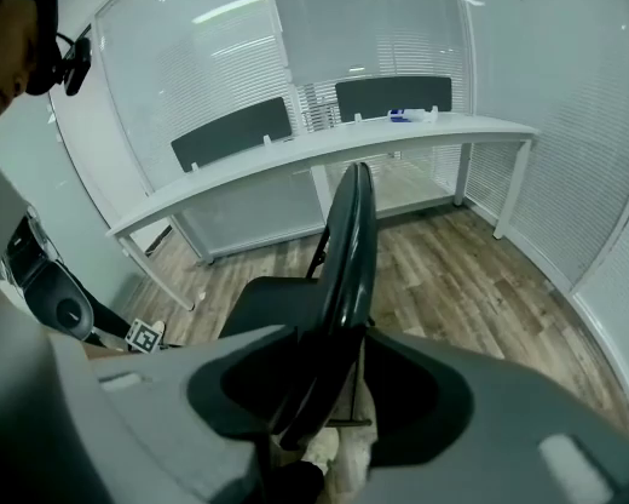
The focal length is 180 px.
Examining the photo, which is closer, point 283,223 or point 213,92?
point 213,92

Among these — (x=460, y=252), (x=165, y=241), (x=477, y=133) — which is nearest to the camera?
(x=477, y=133)

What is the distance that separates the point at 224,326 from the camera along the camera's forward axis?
0.55 metres

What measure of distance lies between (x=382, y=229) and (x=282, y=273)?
0.79 meters

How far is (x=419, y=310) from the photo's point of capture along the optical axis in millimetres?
792

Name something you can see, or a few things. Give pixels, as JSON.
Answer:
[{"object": "backrest", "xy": [348, 257]}]

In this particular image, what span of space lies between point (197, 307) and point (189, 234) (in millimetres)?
608

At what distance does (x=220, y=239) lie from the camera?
149.3 cm

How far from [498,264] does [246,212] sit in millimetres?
1758

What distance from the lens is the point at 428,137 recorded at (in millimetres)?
498

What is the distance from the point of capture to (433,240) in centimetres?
107.4

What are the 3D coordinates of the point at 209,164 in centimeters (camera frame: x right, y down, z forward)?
(-69.8, -56.3, 104.3)

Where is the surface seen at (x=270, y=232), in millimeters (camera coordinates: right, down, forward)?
(-364, -162, 1477)

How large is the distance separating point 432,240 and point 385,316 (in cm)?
64.5

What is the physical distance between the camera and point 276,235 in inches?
58.73

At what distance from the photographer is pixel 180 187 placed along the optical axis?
757 millimetres

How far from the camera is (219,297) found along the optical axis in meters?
1.22

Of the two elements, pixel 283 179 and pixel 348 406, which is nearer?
pixel 348 406
